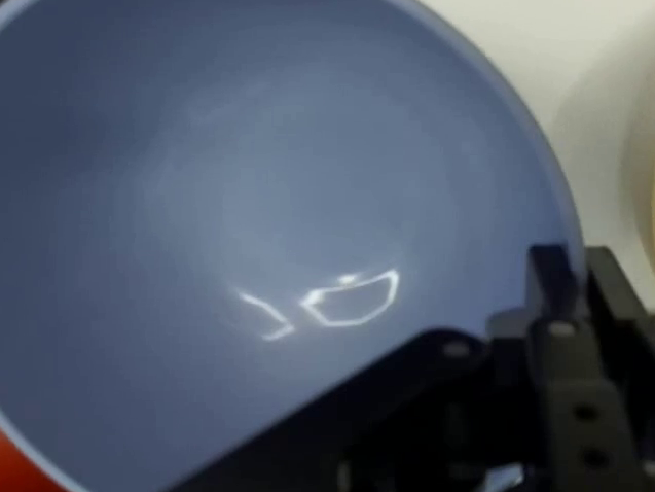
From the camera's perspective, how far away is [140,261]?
0.767 feet

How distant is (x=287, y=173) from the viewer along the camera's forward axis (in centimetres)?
23.9

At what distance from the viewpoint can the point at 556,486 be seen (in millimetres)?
81

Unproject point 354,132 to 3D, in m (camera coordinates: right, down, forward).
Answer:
(0.008, -0.035, 0.230)

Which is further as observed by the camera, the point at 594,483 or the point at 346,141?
the point at 346,141

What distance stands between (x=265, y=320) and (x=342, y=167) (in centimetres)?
5.5

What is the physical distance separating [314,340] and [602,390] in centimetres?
15.4

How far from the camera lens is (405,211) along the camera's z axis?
0.236 m

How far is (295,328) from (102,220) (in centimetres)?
6.7

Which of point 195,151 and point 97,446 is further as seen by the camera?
point 195,151

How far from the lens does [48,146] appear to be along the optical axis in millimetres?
204

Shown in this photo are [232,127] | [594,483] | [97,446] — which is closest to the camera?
[594,483]

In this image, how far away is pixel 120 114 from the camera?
21.3 centimetres

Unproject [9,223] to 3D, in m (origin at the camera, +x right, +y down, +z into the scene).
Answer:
(-0.078, -0.006, 0.203)

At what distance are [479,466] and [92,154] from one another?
141 mm

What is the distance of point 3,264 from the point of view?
204 mm

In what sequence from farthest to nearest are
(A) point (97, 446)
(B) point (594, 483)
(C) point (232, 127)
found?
(C) point (232, 127)
(A) point (97, 446)
(B) point (594, 483)

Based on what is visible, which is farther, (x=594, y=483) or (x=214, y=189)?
(x=214, y=189)

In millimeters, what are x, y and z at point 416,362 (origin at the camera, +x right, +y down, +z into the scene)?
(14, 18, 116)

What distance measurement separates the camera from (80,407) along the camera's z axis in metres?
0.213

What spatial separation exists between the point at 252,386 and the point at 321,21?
0.112 meters

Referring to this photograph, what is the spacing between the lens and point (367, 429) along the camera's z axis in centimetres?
10.1

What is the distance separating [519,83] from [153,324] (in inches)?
5.80
